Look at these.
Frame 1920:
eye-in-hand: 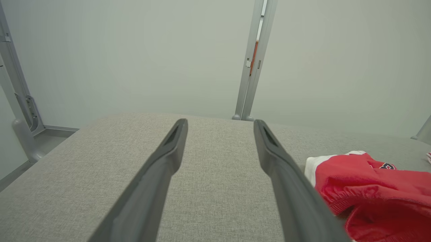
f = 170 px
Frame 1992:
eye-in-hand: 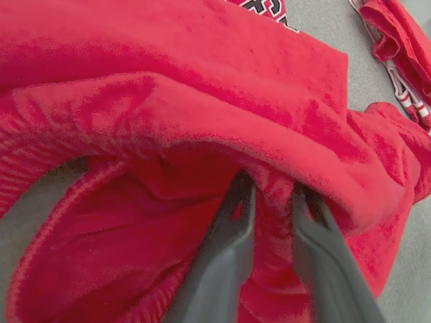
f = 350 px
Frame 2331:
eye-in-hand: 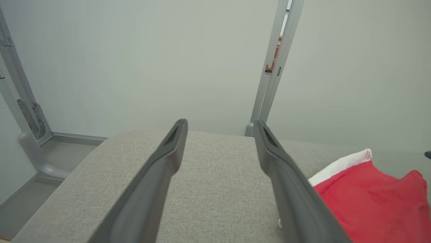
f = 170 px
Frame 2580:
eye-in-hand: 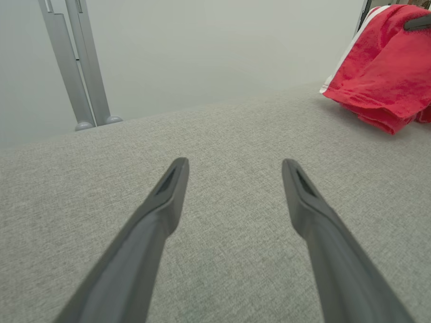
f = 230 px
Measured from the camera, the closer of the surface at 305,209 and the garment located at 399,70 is the surface at 305,209.
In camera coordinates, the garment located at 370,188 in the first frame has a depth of 19.3 cm.
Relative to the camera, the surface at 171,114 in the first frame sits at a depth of 46.7 cm.
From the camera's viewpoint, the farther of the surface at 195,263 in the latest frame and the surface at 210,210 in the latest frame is the surface at 210,210 in the latest frame.
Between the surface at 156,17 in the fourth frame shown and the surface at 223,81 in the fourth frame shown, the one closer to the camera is the surface at 156,17 in the fourth frame shown.
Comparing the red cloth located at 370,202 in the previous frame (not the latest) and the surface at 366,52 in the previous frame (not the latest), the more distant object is the surface at 366,52 in the previous frame (not the latest).
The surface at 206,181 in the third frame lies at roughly 29.5 cm from the camera.
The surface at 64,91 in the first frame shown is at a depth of 73.7 cm.
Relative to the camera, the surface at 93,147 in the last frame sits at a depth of 25.1 cm.
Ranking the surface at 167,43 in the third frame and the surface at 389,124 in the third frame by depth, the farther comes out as the surface at 389,124 in the third frame.
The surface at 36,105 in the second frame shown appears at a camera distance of 9.4 cm.
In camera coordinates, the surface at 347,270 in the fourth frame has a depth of 5.9 cm.
